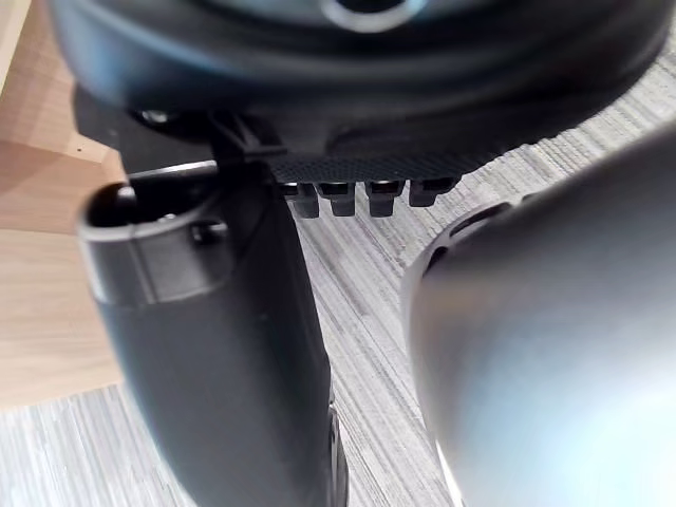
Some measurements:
how far behind the spot at pixel (531, 177), depth-wise, is the spot at pixel (376, 368), in mm? Reply in plain English.
=> Around 125 millimetres deeper.
How far does the camera sit from the spot at pixel (493, 255), in mm? Reply in plain English.
=> Its depth is about 83 millimetres.
need distance the spot at pixel (376, 368) to the spot at pixel (227, 344)
Give it in mm. Reply in plain English.
=> approx 673 millimetres
What is the distance between the camera and the spot at pixel (219, 306), in mm? Reply in plain English.
=> I'd say 47 millimetres.
What's the distance to the spot at pixel (601, 92) from the camera position, in mm? Reply in plain English.
=> Roughly 68 millimetres.
i need the depth for the spot at pixel (227, 344)
Give it in mm. Reply in plain English.
=> 49 millimetres, roughly.
distance the spot at pixel (531, 177) and the spot at pixel (601, 92)
Give it in mm. Reply in plain English.
=> Around 564 millimetres.
